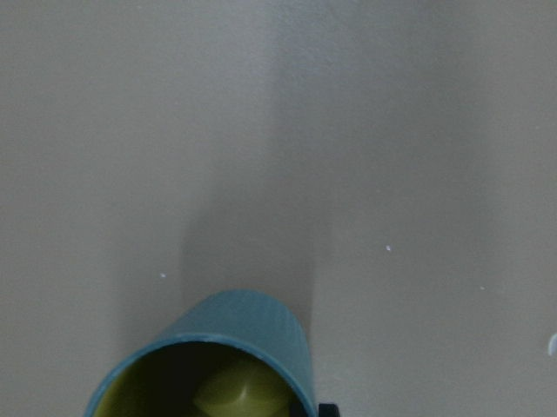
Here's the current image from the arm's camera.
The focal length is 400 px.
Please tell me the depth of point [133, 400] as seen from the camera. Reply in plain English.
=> It's about 16.2 centimeters away.
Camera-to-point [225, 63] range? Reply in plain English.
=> Maybe 24.0 centimeters.
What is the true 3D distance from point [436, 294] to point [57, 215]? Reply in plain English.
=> I'd say 23.2 centimeters.
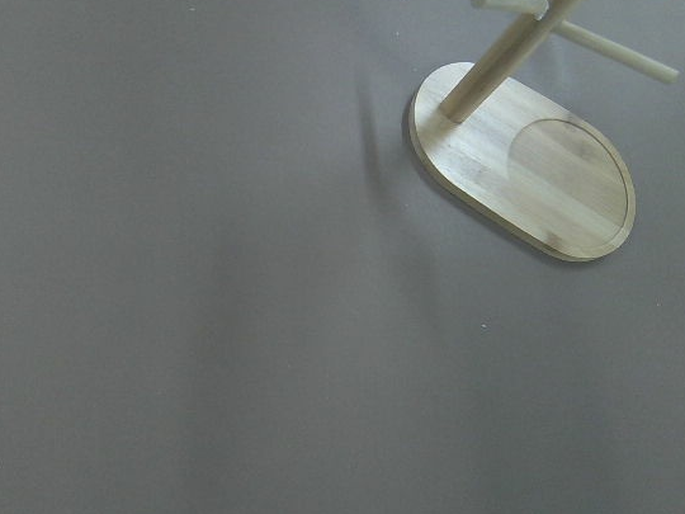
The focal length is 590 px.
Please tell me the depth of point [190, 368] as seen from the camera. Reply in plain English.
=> It's about 36.7 centimeters away.
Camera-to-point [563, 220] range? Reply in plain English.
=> Maybe 49.5 centimeters.
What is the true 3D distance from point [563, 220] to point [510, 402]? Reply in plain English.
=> I'd say 16.1 centimeters.
